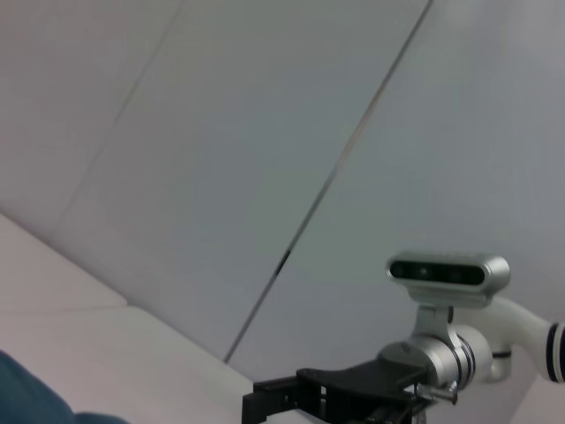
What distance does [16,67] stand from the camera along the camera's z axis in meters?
1.021

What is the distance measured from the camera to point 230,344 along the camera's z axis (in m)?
0.863

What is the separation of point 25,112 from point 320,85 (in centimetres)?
55.5

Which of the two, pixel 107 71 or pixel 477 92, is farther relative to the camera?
pixel 107 71

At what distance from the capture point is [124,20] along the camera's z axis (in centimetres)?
97.7

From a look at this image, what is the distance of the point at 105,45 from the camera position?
983 millimetres

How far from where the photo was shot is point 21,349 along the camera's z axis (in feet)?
1.822

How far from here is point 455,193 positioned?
805 millimetres

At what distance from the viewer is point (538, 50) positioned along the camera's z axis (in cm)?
79.8

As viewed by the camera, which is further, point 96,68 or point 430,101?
point 96,68

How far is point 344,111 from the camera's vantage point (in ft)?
2.823

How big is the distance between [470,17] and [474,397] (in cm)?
56.6

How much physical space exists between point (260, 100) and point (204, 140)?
4.66 inches

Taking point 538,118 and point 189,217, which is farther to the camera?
point 189,217

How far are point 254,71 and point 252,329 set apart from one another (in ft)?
1.409

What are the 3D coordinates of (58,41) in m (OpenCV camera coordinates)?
(-0.402, -0.322, 1.004)

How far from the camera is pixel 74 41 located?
0.997 meters

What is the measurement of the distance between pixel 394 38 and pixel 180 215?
0.450 metres

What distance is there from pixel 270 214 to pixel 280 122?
153 millimetres

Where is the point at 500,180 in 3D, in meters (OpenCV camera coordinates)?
(0.327, -0.052, 0.793)

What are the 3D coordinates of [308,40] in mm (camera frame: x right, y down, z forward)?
(53, -290, 890)
